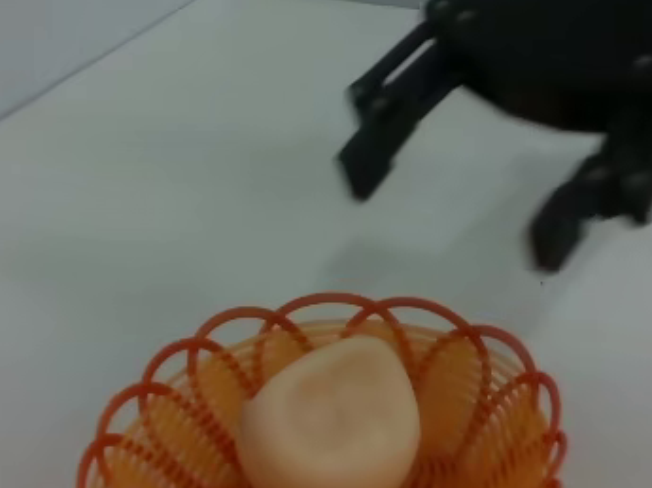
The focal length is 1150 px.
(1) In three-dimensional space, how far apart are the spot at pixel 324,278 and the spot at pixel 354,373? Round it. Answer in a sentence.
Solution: distance from the spot at pixel 324,278 to the spot at pixel 354,373 is roughly 15 cm
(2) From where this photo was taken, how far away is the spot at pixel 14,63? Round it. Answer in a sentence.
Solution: The camera sees the spot at pixel 14,63 at a depth of 64 cm.
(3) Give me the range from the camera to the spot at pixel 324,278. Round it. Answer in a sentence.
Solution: The range from the camera to the spot at pixel 324,278 is 53 cm.
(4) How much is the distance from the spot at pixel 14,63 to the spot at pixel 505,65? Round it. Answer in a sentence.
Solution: Going straight from the spot at pixel 14,63 to the spot at pixel 505,65 covers 35 cm.
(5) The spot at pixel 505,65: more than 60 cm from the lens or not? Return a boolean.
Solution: False
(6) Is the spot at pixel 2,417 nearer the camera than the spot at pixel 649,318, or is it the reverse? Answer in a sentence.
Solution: Between the spot at pixel 2,417 and the spot at pixel 649,318, the lens is nearest to the spot at pixel 2,417.
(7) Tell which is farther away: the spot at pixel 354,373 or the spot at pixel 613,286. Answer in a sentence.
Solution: Between the spot at pixel 354,373 and the spot at pixel 613,286, the greater distance from the camera belongs to the spot at pixel 613,286.
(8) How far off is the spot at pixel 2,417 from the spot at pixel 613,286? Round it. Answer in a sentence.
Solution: The distance separating the spot at pixel 613,286 and the spot at pixel 2,417 is roughly 28 cm.
